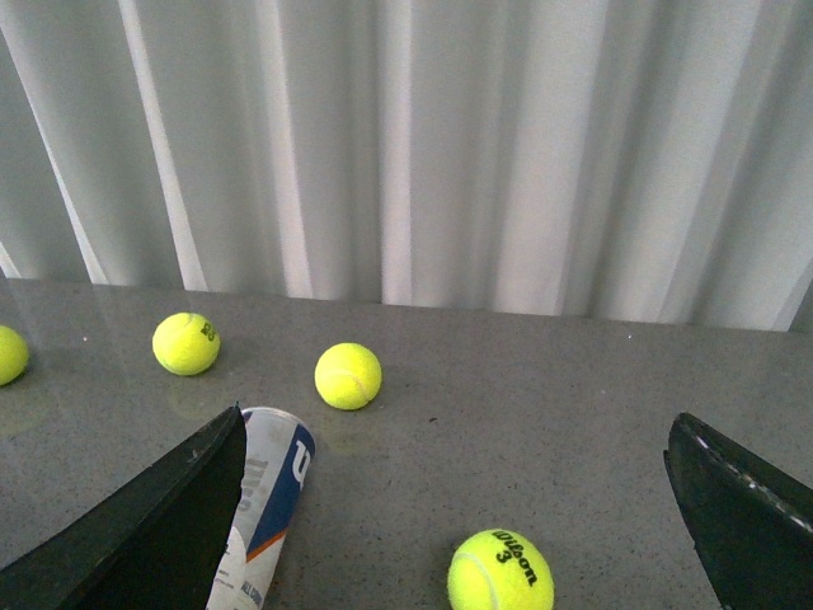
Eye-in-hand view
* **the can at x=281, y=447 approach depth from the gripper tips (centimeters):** 21.0
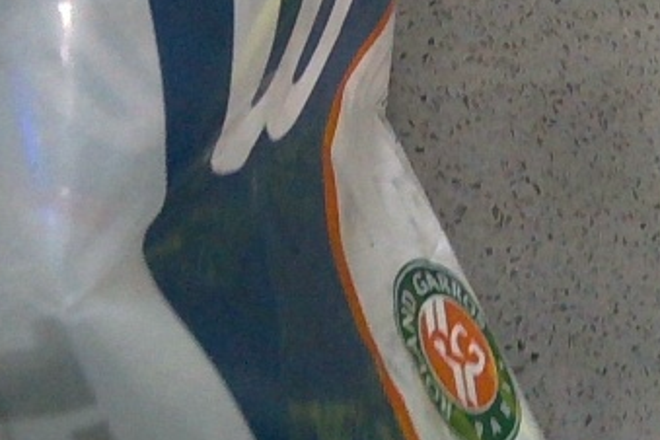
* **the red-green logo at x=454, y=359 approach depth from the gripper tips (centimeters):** 0.9
